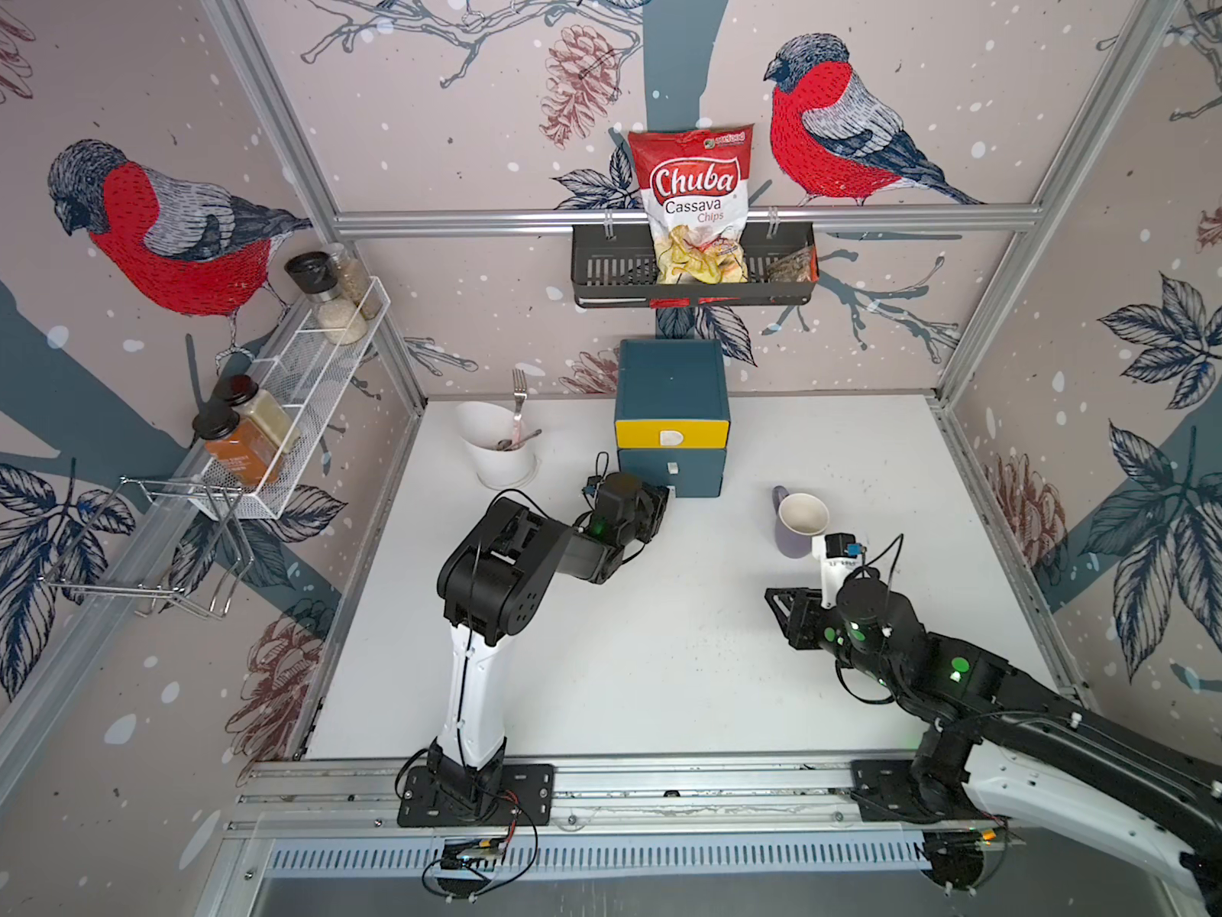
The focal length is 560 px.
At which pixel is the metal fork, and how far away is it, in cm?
(521, 383), 104.6 cm
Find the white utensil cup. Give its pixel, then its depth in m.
(512, 464), 1.026 m
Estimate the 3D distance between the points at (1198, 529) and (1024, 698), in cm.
40.8
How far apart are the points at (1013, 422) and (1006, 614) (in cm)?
39.1
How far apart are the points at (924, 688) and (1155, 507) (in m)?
0.489
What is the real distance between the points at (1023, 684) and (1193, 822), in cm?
13.5
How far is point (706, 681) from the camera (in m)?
0.850
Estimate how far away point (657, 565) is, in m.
0.973
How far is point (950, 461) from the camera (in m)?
1.113
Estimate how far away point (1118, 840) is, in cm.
51.4
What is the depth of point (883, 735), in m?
0.801
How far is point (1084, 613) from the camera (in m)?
0.893
